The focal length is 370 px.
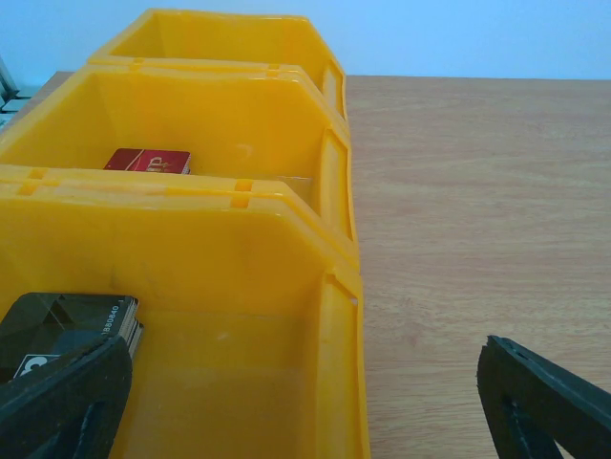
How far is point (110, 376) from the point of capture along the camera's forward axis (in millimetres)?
86

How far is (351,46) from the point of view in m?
0.40

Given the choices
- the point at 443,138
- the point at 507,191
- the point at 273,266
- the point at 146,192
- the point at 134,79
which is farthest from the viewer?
the point at 443,138

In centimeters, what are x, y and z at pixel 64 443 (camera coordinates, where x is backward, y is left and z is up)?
(-7.8, 5.0, -4.6)

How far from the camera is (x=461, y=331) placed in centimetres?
20.2

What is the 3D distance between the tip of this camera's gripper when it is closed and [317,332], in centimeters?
6.2

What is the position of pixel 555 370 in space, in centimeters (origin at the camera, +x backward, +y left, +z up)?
(-7.2, -4.9, -2.8)

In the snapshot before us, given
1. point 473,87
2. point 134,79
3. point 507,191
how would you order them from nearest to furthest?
point 134,79
point 507,191
point 473,87

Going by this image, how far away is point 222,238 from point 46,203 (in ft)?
0.25

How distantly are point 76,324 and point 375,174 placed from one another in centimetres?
22.3

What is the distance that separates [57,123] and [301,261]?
0.16 meters

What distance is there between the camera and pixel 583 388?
2.58 inches

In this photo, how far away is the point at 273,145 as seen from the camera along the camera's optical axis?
10.98 inches

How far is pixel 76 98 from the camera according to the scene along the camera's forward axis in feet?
0.73

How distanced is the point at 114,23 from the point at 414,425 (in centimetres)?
43.4

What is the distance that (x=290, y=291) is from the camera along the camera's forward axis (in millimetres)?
189

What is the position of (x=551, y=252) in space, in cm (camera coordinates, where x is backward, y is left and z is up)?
(-24.6, -16.5, -1.7)

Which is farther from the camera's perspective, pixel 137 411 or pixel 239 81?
pixel 239 81

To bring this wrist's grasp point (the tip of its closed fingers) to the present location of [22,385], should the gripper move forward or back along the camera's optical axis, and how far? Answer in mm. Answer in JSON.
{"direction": "back", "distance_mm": 30}

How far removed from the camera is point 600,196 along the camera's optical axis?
29.0 centimetres

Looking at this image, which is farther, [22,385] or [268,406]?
[268,406]

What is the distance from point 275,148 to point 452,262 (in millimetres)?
147

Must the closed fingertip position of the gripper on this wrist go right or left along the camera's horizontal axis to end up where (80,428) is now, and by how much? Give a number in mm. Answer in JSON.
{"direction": "left", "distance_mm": 49}

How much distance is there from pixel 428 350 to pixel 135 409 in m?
0.14

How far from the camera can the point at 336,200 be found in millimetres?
211

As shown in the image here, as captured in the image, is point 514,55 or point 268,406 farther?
point 514,55

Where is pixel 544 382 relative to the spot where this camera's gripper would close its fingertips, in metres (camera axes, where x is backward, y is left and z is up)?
(0.026, -0.045, 0.005)
